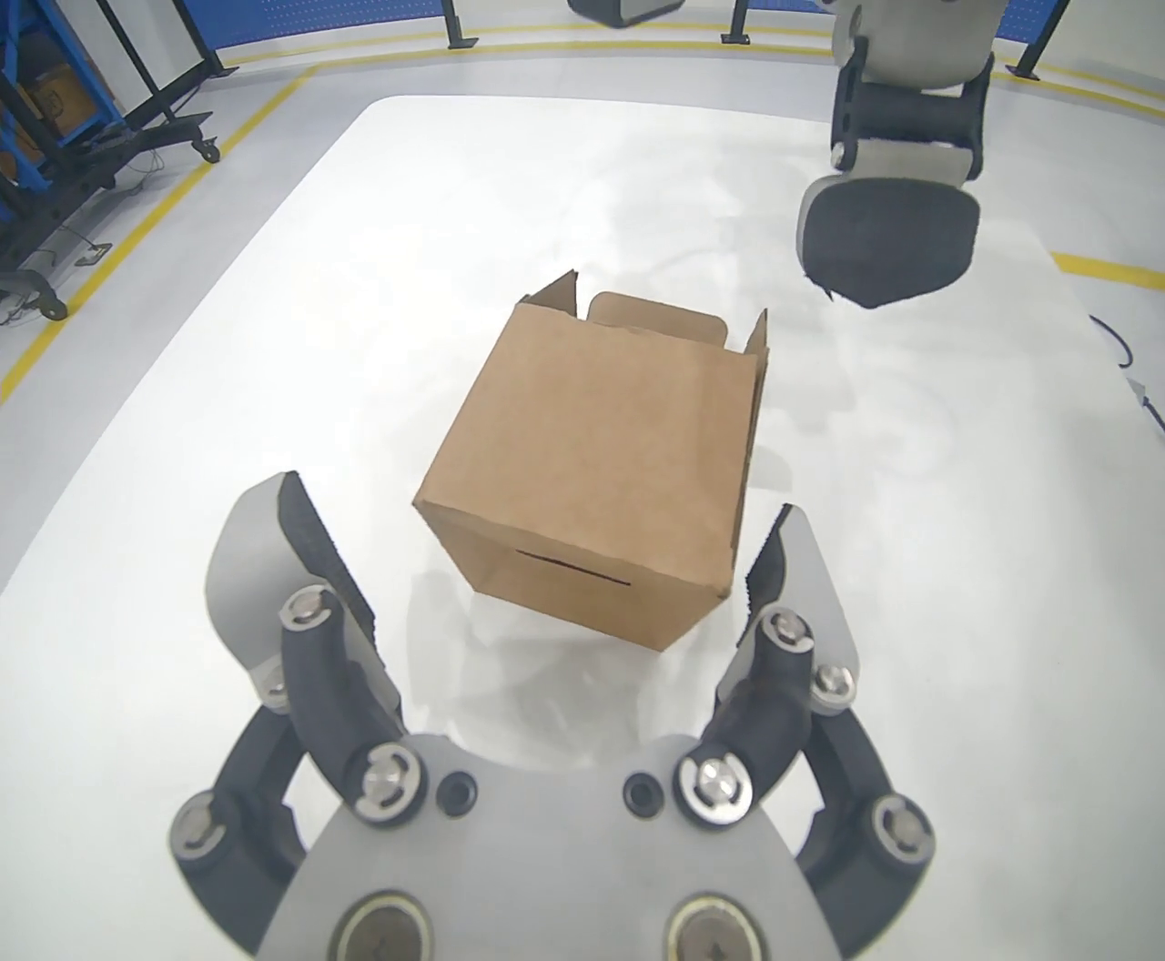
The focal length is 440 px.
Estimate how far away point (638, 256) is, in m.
0.285
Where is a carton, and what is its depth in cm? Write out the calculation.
Position in the image: (601, 472)
Endpoints: (452, 423), (744, 491)
Size in the image = √((744 − 452)² + (491 − 423)²) = 300 px
Real size ≈ 7.8 cm
Depth = focal length × real size ÷ size in the image = 440 × 7.8 ÷ 300 = 11.4 cm
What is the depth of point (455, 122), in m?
0.387
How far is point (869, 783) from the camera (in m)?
0.068
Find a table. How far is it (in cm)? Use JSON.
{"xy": [545, 184], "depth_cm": 33.0}
